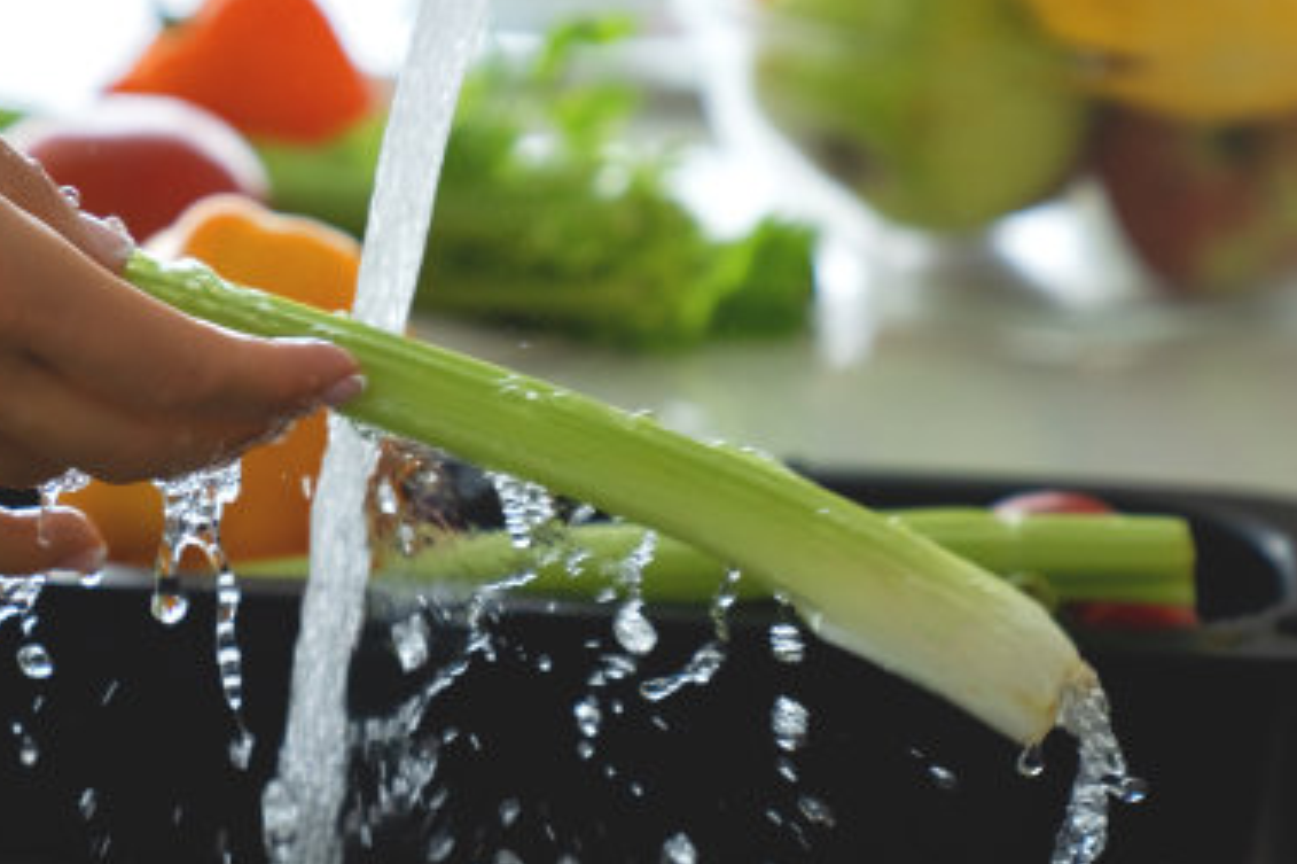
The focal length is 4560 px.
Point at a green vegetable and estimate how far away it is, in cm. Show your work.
Position in the image: (696, 507)
Opposite edges: (139, 253), (1088, 686)
Size in the image = √((1088 - 139)² + (686 - 253)²) = 1043 px
Actual size ≈ 18.8 cm
Depth = focal length · actual size / size in the image = 4560 · 18.8 / 1043 = 82.2 cm
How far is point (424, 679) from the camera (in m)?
0.932
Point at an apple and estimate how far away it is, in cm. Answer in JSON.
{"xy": [920, 63], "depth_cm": 114.2}
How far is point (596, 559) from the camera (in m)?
0.896
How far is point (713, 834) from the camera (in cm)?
91.2
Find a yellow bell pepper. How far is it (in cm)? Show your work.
Position in the image: (266, 462)
Opposite edges: (225, 555), (283, 215)
Size in the image = √((283 - 225)² + (555 - 215)²) = 345 px
Actual size ≈ 7.4 cm
Depth = focal length · actual size / size in the image = 4560 · 7.4 / 345 = 97.8 cm
